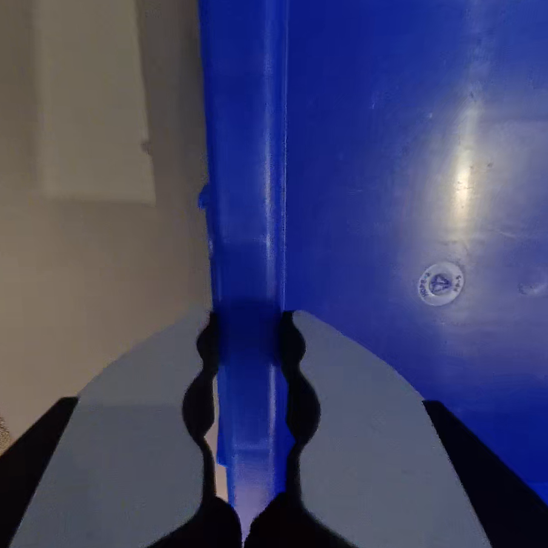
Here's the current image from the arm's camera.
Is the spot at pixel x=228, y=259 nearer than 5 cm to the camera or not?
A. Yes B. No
B. No

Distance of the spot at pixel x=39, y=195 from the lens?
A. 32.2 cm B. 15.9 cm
B. 15.9 cm

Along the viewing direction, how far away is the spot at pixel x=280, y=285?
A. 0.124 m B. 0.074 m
A. 0.124 m

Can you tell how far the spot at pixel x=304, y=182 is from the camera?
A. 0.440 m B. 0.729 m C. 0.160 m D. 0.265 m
C. 0.160 m

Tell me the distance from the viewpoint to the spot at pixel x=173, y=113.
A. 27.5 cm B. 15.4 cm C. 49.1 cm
B. 15.4 cm

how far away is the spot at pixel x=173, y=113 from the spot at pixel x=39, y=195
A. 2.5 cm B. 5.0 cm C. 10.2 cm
B. 5.0 cm

